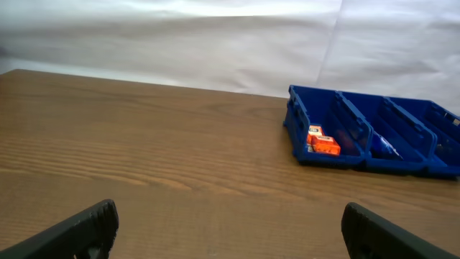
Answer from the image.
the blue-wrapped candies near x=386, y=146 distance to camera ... 0.402 metres.
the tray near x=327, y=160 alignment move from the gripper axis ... Right: 0.146 metres; down: 0.133 metres.
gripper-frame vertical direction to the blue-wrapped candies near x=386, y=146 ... Down.
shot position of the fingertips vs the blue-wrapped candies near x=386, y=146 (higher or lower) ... Lower.
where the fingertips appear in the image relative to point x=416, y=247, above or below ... Above.
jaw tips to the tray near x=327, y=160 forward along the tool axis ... 0.247 metres.
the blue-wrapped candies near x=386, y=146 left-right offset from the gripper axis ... Right: 0.262 metres.
